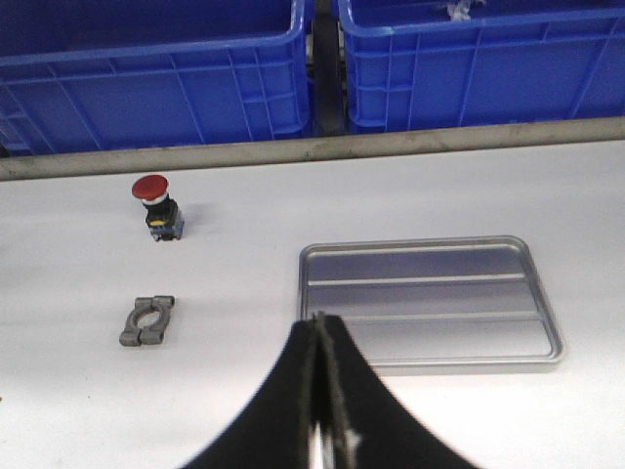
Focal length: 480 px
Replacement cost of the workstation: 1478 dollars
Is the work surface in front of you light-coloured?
Yes, the work surface is white or very light.
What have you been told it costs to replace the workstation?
1478 dollars
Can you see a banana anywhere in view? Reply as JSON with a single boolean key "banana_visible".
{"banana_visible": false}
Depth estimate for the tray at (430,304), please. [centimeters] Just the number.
46.5
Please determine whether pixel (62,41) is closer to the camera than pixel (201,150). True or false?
false
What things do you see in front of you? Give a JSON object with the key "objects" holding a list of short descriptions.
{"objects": ["shallow grey metal tray", "small black part with a round red top", "small grey ring-shaped part with flat ends", "blue plastic bins"]}
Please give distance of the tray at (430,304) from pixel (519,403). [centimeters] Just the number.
11.1
